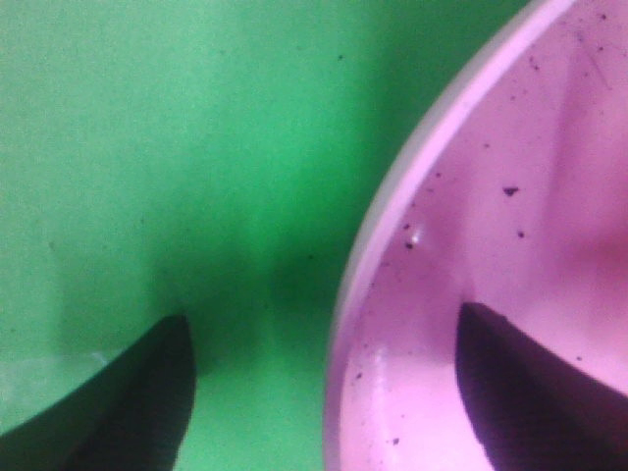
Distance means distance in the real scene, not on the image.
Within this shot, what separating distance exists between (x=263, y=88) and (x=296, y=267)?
41 mm

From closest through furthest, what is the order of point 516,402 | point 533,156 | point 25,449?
1. point 25,449
2. point 516,402
3. point 533,156

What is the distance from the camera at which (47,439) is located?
6.5cm

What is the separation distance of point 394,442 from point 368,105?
0.085 meters

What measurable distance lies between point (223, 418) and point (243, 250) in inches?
1.82

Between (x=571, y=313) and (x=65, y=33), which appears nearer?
(x=65, y=33)

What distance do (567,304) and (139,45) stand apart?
11.5 centimetres

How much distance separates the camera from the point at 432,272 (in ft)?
0.376

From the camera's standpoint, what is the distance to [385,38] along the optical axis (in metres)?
0.103

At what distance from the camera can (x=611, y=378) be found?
0.430ft

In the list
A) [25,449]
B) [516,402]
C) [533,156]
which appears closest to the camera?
[25,449]

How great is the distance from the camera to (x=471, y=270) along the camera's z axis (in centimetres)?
11.6

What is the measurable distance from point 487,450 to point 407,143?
0.065m

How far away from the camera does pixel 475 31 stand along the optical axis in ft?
0.343

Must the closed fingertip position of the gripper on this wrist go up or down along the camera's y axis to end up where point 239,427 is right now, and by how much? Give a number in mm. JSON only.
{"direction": "down", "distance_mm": 23}

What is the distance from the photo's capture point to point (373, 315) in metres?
0.115

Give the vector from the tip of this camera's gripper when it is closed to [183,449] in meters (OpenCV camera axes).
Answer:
(-0.034, 0.029, 0.008)

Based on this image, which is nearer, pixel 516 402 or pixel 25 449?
pixel 25 449

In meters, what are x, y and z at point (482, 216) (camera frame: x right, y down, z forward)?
(0.038, 0.000, 0.112)

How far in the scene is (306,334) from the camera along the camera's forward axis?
0.399ft

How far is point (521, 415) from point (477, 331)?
0.076 ft

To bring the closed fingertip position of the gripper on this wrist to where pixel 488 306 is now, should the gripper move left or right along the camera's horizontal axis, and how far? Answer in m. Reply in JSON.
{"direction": "right", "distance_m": 0.042}

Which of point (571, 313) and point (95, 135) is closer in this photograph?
point (95, 135)

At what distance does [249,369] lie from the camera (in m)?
0.123

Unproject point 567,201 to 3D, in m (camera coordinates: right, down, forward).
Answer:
(0.058, -0.004, 0.114)

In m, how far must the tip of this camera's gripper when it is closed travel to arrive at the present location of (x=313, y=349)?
0.003

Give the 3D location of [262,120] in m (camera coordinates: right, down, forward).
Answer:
(-0.011, -0.021, 0.105)
